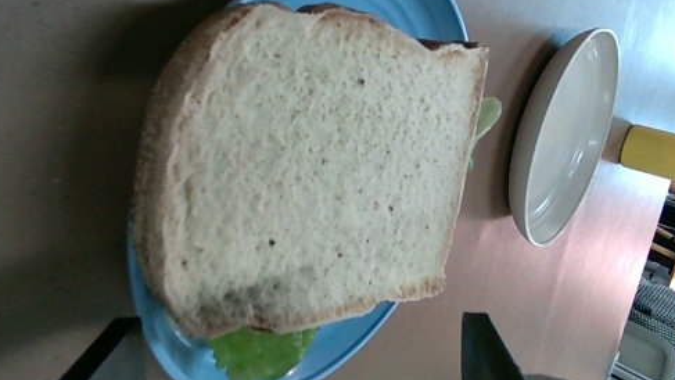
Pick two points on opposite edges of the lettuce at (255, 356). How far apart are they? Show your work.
Actual size ≈ 3.5 cm
Opposite edges: (220, 368), (313, 337)
Size in the image = √((313 − 220)² + (368 − 337)²) = 98 px
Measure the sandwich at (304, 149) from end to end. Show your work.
Actual size ≈ 10.3 cm
Opposite edges: (267, 330), (334, 5)
Size in the image = √((334 − 267)² + (330 − 5)²) = 332 px
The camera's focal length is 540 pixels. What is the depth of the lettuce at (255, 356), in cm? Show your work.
Distance from the camera = focal length × actual size ÷ size in the image = 540 × 3.5 ÷ 98 = 19.3 cm
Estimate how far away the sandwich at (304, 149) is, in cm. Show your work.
Distance from the camera = focal length × actual size ÷ size in the image = 540 × 10.3 ÷ 332 = 16.8 cm
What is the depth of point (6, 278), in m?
0.160
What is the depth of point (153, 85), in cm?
18.0
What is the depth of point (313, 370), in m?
0.256
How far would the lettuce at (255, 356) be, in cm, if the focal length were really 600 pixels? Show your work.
Distance from the camera = focal length × actual size ÷ size in the image = 600 × 3.5 ÷ 98 = 21.4 cm
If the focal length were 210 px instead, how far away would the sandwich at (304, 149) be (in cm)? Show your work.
Distance from the camera = focal length × actual size ÷ size in the image = 210 × 10.3 ÷ 332 = 6.5 cm
